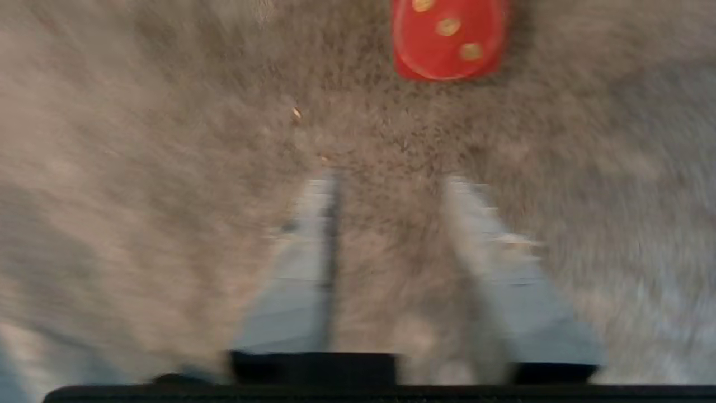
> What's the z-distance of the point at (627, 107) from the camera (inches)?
7.8 in
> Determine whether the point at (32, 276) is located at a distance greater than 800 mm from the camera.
no
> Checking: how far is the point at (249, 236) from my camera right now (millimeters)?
304 mm
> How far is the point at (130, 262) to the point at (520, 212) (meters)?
0.358 m
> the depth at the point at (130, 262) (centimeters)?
35.6 cm
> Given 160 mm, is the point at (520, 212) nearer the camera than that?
no
